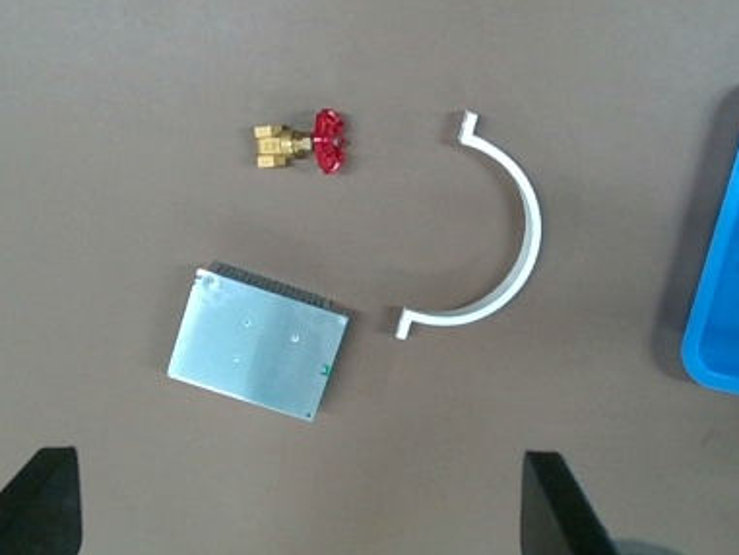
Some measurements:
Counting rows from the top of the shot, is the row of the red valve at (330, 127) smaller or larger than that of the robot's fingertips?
Smaller
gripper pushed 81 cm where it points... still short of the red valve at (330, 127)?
No
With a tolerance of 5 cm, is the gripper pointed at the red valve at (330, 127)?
No
